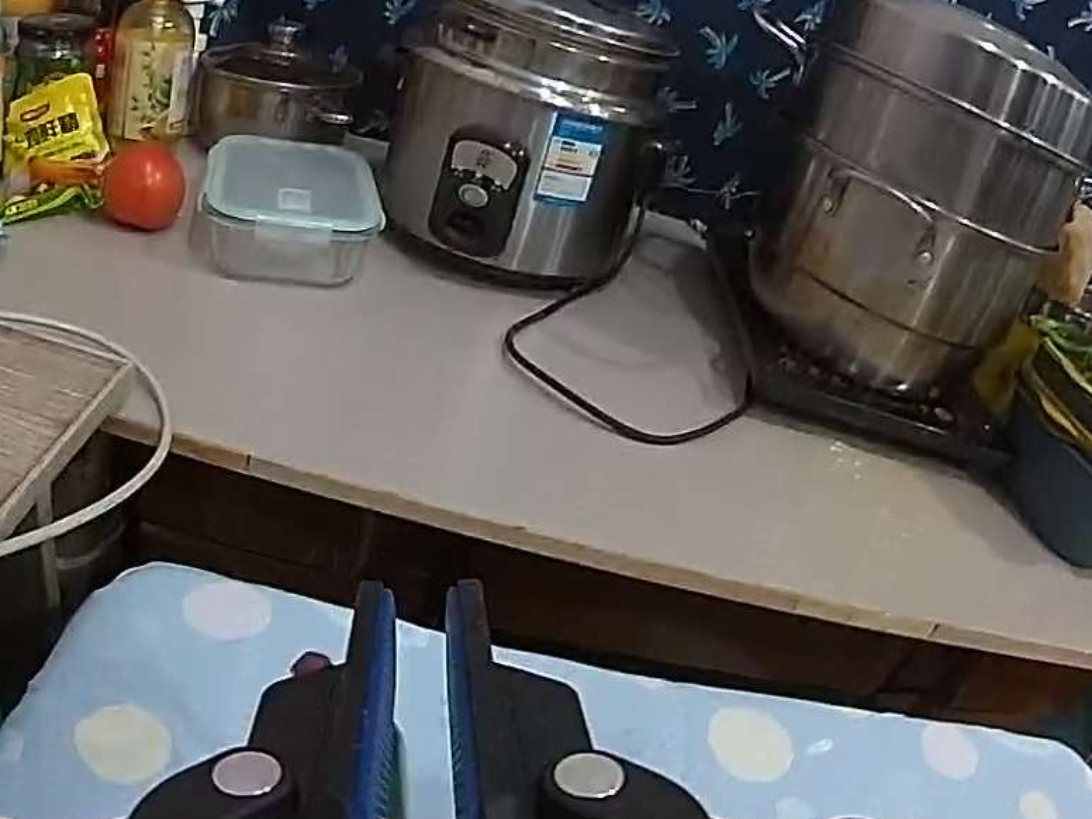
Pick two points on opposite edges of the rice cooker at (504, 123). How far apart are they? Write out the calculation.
Physical size ≈ 23.5 cm
Edges: (400, 106), (662, 150)
Apparent size = √((662 - 400)² + (150 - 106)²) = 266 px
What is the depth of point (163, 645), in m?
0.423
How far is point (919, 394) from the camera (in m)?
0.672
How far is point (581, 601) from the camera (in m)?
0.588
